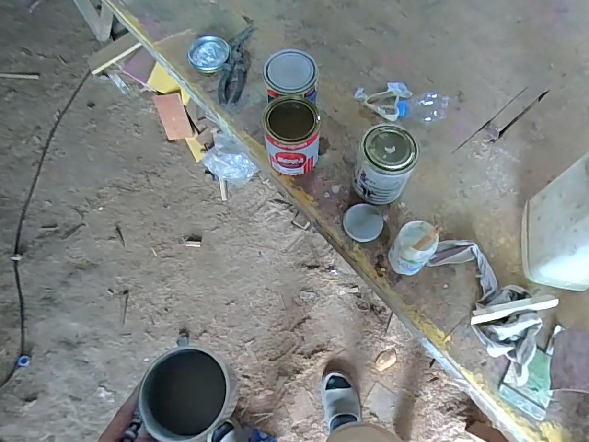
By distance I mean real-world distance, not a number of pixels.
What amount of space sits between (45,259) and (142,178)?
19.76 inches

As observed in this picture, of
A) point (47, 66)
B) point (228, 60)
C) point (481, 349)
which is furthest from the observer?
point (47, 66)

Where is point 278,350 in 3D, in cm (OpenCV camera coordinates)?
(-6.0, 50.2, 149.2)

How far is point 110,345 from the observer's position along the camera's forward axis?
1506 mm

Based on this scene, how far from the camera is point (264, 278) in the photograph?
1.588 metres

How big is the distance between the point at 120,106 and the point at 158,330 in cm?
108.4

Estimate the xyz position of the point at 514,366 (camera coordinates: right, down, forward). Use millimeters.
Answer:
(385, 254, 647)

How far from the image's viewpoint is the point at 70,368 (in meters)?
1.468

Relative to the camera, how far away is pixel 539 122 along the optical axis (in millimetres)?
852

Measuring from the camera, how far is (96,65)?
1856 mm

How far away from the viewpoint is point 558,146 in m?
0.834

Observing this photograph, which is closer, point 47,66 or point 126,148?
point 126,148

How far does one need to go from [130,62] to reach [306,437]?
182.0cm

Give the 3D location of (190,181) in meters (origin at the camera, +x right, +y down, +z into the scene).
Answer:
(-0.458, -0.172, 1.728)

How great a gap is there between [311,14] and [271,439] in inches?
54.10

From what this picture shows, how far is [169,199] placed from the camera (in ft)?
5.624

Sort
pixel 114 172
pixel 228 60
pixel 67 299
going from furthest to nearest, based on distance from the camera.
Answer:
pixel 114 172 → pixel 67 299 → pixel 228 60

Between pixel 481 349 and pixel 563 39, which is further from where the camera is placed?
pixel 563 39

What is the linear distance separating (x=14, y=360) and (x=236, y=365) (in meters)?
0.835

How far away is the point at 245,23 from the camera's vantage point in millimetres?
986

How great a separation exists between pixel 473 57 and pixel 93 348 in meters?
1.596

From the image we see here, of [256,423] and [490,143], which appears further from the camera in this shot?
[256,423]

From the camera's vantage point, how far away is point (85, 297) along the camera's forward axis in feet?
5.191
